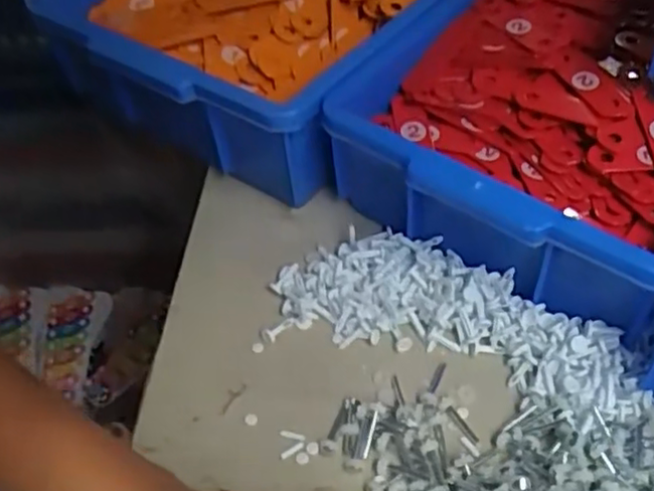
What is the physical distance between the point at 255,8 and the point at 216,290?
8.53 inches

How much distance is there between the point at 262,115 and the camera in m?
0.420

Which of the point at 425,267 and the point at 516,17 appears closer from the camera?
the point at 425,267

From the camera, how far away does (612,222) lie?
38.7 cm

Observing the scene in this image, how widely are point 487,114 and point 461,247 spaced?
0.091 meters

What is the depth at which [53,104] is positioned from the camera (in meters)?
1.101

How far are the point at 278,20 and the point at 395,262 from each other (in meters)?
0.204

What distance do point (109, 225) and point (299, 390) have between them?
817 millimetres

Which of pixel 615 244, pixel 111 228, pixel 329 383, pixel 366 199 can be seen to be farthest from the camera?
pixel 111 228

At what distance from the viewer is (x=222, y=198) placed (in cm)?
50.7

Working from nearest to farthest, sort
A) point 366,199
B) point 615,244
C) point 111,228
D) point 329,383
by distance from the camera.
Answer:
1. point 615,244
2. point 329,383
3. point 366,199
4. point 111,228

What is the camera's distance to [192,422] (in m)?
0.399

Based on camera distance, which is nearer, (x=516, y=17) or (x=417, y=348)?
(x=417, y=348)

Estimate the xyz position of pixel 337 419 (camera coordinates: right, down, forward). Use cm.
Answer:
(0.7, 10.3, 39.5)

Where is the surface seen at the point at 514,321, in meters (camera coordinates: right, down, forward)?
(0.117, 0.047, 0.403)

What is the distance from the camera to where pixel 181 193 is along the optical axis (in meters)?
1.059

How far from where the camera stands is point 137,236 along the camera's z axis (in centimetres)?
115.4

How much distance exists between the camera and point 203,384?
0.412 metres

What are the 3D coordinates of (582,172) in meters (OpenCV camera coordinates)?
(0.160, -0.046, 0.404)

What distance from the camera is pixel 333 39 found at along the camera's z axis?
19.59 inches

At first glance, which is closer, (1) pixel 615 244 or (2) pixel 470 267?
(1) pixel 615 244

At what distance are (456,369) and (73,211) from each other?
885 mm

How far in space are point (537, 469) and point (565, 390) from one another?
5.3cm
